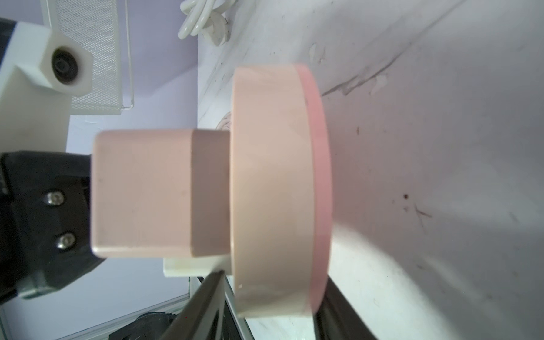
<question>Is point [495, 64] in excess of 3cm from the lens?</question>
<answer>yep</answer>
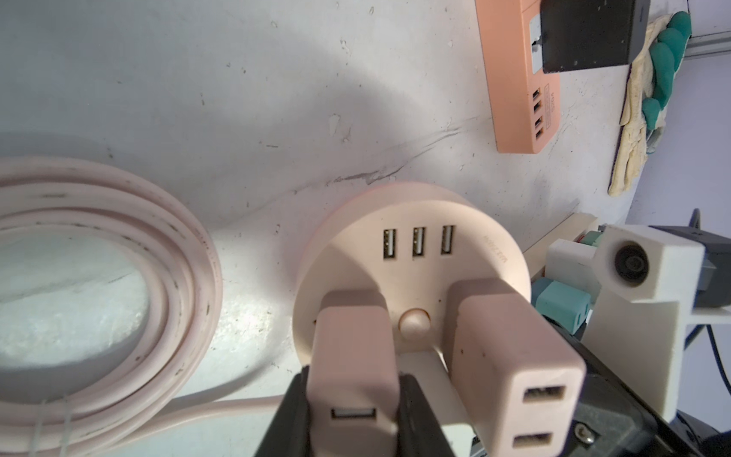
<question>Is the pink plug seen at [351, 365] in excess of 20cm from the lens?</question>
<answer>nope</answer>
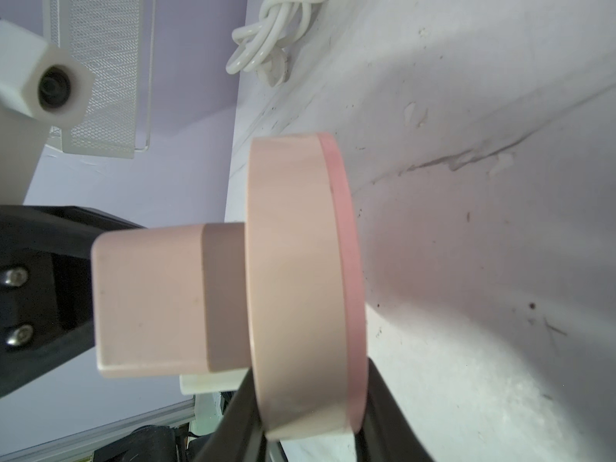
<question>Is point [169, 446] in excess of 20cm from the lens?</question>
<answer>yep</answer>
